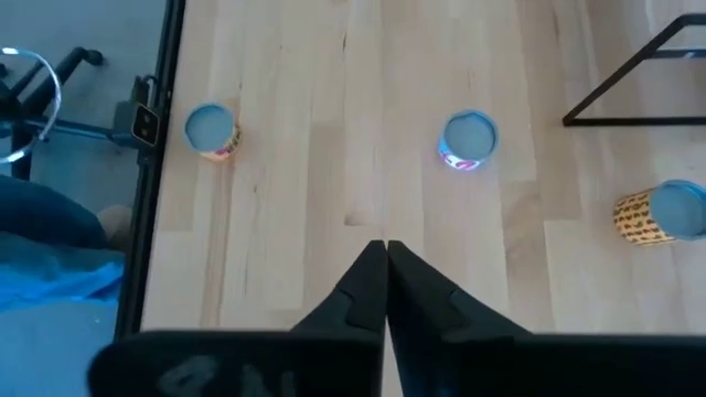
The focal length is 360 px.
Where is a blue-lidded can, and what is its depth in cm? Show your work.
Position in the image: (469, 139)
Edges: (445, 162), (489, 118)
Size in pixels = sqrt((489 - 445)^2 + (162 - 118)^2) = 62 px
True size: about 7.3 cm
Distance from the camera = focal length * true size / size in pixels = 360 * 7.3 / 62 = 42.4 cm
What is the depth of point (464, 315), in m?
0.06
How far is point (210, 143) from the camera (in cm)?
43.2
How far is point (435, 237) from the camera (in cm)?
42.2
